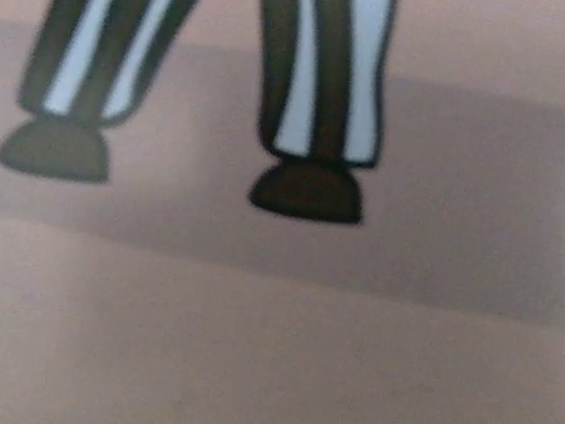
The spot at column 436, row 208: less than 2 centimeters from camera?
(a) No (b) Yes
(a) No
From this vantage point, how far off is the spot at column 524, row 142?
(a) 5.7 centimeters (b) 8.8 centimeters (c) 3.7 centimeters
(c) 3.7 centimeters
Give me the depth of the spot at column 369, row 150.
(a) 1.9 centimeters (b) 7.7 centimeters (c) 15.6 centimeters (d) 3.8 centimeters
(d) 3.8 centimeters
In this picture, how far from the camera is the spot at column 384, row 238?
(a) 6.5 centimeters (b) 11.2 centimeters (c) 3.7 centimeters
(c) 3.7 centimeters
